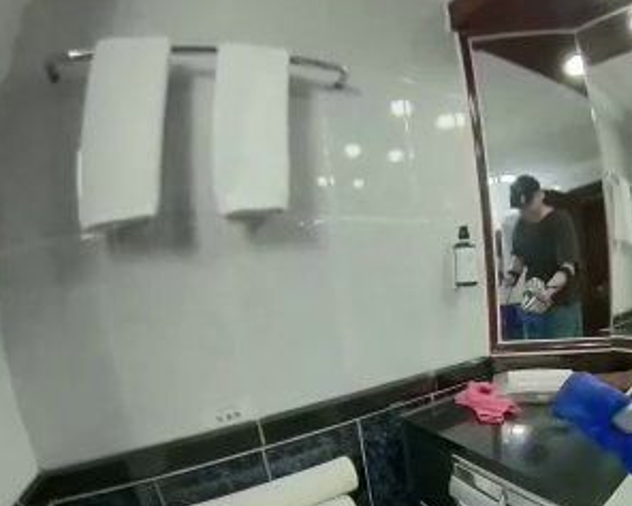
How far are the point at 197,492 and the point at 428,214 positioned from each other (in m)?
0.851

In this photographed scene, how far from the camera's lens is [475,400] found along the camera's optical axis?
66.9 centimetres

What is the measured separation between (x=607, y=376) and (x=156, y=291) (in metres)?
1.109

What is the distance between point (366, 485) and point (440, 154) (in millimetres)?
922

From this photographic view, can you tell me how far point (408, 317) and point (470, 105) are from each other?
0.707m

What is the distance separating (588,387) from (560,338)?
67.5cm

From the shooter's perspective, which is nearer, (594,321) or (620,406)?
(620,406)

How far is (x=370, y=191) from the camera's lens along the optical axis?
78.9 centimetres

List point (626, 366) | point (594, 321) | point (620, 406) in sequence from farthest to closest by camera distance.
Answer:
point (594, 321) → point (626, 366) → point (620, 406)

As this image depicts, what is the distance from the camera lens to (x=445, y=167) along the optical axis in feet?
2.891

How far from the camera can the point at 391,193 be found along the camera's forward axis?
809 mm

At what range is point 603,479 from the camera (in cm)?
27.7

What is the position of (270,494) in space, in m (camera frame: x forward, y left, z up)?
(0.548, 0.122, -0.471)

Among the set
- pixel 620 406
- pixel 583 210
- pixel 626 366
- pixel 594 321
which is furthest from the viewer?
pixel 583 210

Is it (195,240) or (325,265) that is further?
(325,265)

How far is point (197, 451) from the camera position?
57.4 centimetres

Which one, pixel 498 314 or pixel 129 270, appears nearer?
pixel 129 270

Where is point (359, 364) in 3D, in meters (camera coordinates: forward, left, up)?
(0.713, -0.094, -0.253)

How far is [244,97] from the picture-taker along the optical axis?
24.99 inches

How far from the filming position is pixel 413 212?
2.694ft

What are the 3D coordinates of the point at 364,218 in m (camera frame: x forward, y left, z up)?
(0.773, -0.109, 0.081)

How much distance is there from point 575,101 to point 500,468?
1.098 m

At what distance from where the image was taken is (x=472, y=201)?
0.901m
